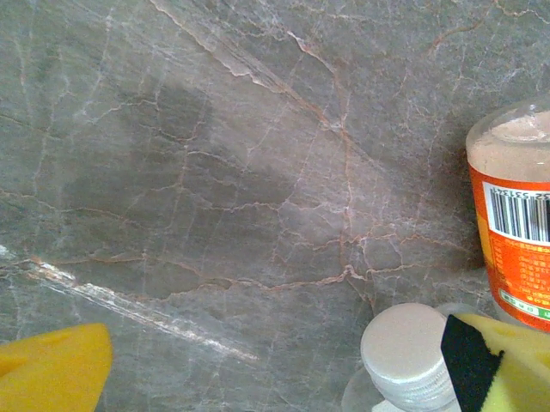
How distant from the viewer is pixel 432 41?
0.462 ft

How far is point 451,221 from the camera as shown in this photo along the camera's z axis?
0.17 metres

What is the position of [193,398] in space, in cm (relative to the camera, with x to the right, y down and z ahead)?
(-3.5, 8.6, 15.1)

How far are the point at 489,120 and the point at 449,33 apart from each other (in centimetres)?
4.1

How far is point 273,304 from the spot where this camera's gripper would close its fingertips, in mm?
57

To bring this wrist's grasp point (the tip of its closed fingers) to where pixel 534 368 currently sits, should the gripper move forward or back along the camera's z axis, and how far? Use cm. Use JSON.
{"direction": "back", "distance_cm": 3.3}

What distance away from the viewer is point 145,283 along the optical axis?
0.13m

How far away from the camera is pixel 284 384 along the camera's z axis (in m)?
0.16

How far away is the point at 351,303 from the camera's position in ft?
0.53

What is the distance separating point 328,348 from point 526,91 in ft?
0.51

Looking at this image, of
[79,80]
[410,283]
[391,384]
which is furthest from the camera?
[410,283]

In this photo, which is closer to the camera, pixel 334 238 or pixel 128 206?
pixel 128 206

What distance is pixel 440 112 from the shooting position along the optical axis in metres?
0.15

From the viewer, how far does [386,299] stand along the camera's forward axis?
167 millimetres

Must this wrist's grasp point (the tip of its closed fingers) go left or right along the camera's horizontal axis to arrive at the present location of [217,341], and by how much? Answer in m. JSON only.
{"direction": "left", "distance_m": 0.024}

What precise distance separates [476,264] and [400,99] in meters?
0.10

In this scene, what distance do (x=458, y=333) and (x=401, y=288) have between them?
3.40 inches

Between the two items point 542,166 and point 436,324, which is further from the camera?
point 436,324

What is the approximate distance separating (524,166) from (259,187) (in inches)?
3.75

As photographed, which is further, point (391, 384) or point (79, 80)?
point (391, 384)

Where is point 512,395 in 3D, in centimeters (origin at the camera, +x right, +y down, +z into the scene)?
(4.8, 3.7, 6.6)

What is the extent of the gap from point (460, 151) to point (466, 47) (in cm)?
4.5

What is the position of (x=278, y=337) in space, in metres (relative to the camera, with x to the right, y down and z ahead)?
(0.003, 0.060, 0.155)

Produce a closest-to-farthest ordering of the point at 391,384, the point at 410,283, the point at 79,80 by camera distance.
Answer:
the point at 79,80 < the point at 391,384 < the point at 410,283

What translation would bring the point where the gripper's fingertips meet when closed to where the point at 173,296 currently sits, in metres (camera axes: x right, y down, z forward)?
(-0.041, 0.002, 0.043)

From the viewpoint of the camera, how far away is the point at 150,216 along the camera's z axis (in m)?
0.13

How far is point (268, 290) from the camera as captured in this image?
0.15 m
